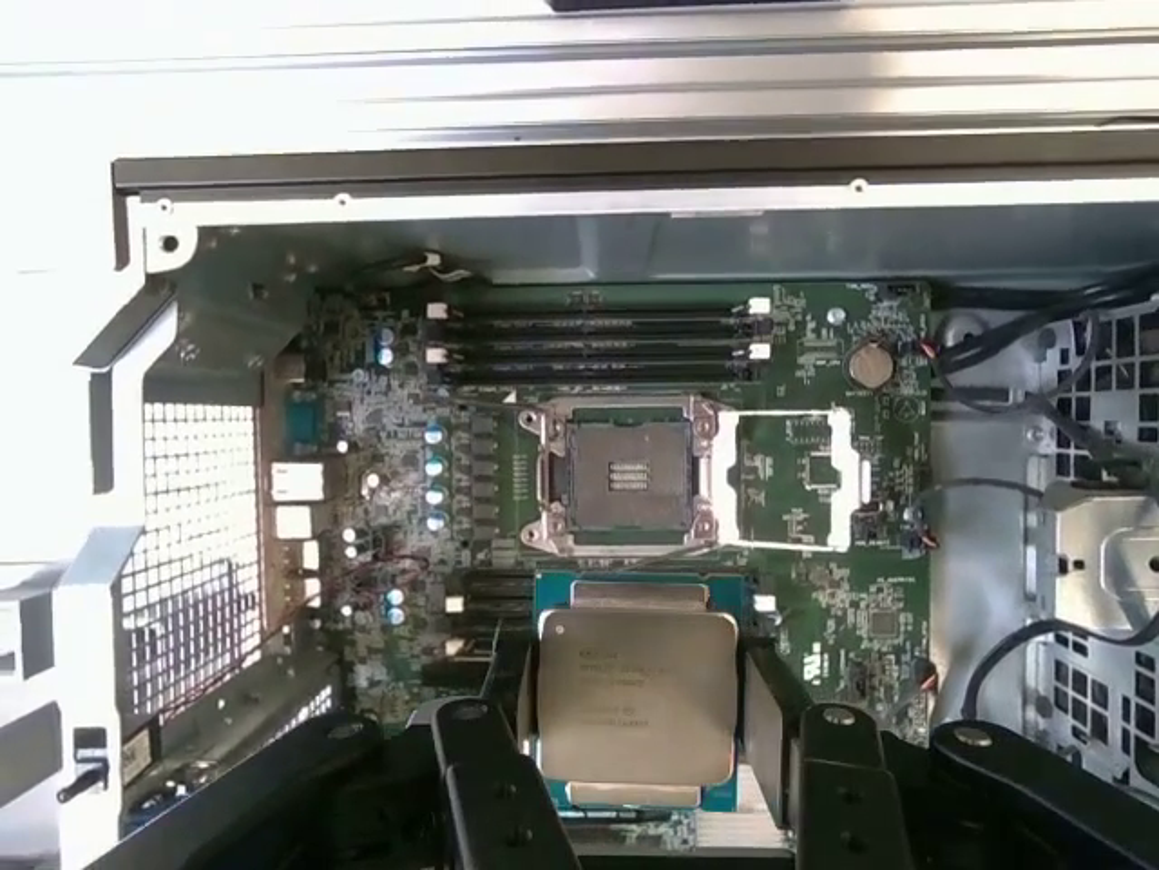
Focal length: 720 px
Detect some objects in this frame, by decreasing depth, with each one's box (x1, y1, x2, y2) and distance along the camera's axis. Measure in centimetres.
1. black cable: [931, 283, 1074, 312]; 34.5 cm
2. black RAM slot: [420, 658, 489, 691]; 34.2 cm
3. metal CPU socket: [520, 395, 717, 558]; 34.0 cm
4. green computer motherboard: [292, 279, 931, 740]; 33.9 cm
5. black RAM slot: [464, 578, 532, 600]; 33.9 cm
6. black RAM slot: [427, 319, 762, 343]; 33.8 cm
7. black RAM slot: [431, 330, 755, 353]; 33.8 cm
8. black RAM slot: [440, 362, 757, 386]; 33.7 cm
9. black RAM slot: [464, 596, 532, 620]; 33.7 cm
10. black RAM slot: [449, 613, 532, 643]; 33.6 cm
11. black RAM slot: [451, 344, 748, 366]; 33.5 cm
12. black RAM slot: [445, 304, 748, 323]; 33.4 cm
13. black cable: [962, 613, 1159, 720]; 33.1 cm
14. black cable: [929, 310, 1101, 415]; 31.3 cm
15. metal CPU socket: [538, 609, 739, 787]; 15.6 cm

